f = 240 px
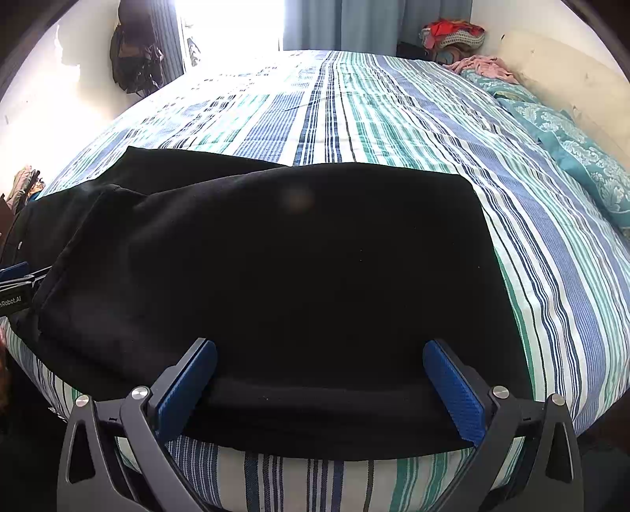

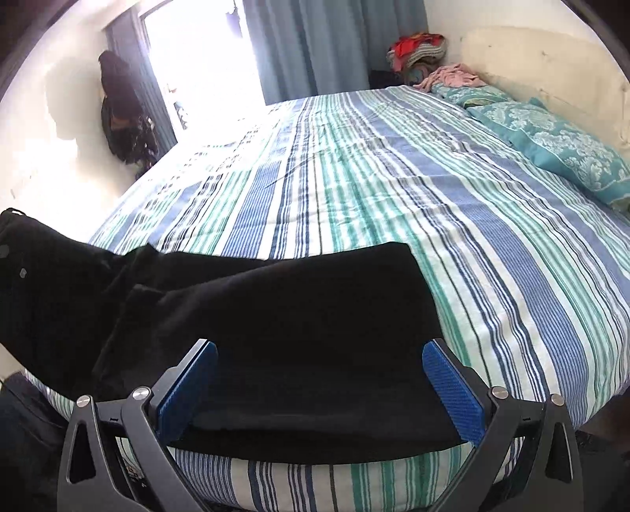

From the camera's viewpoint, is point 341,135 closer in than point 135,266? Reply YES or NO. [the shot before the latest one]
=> NO.
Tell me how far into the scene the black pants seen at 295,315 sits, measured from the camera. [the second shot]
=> 19.3 centimeters.
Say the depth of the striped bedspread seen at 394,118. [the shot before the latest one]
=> 33.9 centimeters.
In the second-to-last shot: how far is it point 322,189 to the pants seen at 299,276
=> 5.5 centimeters.
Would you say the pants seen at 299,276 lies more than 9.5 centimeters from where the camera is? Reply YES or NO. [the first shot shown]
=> YES.
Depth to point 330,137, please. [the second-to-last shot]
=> 26.9 centimeters.
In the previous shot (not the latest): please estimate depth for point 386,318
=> 11.8 centimeters.
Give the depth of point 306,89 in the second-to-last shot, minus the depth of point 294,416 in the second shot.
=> 29.1 centimeters.
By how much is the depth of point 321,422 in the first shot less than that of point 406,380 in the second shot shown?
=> 6.1 centimeters.
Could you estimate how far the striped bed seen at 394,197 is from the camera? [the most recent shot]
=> 35.0 centimeters.
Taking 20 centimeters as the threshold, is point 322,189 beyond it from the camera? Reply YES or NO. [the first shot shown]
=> NO.
